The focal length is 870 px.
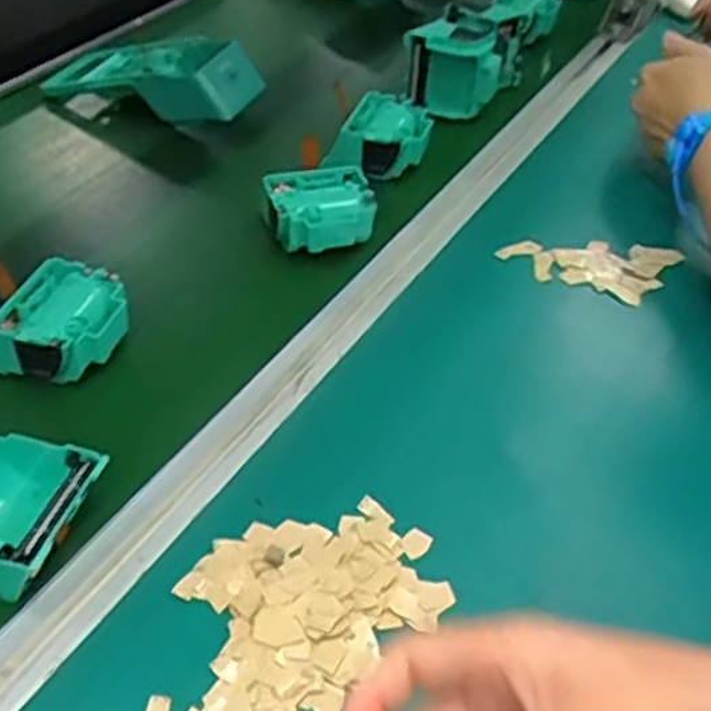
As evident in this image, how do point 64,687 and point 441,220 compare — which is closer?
point 64,687

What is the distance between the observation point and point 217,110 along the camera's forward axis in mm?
737

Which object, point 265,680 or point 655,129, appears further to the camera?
point 655,129

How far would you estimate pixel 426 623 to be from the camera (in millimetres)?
428

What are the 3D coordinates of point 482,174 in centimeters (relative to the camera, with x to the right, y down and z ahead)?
(10.5, -14.9, 72.4)

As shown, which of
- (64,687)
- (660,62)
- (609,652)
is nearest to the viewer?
(609,652)

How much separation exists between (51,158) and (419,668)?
1.953 ft

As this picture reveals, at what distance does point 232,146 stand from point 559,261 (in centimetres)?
29.1

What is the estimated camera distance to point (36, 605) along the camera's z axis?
0.429m

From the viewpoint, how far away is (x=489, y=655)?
0.294 metres

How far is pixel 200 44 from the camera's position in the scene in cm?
77.9

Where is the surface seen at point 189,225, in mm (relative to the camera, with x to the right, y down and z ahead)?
(-129, -101, 685)

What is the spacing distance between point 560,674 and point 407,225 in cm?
43.5

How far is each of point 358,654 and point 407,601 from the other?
37mm

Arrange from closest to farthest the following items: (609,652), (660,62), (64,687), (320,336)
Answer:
1. (609,652)
2. (64,687)
3. (320,336)
4. (660,62)

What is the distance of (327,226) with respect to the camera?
0.623 meters

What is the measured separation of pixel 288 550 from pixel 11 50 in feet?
1.955

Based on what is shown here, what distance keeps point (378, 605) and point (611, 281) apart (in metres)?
0.318

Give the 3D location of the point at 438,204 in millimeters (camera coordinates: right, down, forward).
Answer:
(65, -118, 685)

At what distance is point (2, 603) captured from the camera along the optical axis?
42.8cm

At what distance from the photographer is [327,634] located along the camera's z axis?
41.6 centimetres

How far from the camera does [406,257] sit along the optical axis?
25.58 inches

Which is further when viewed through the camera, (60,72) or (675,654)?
(60,72)
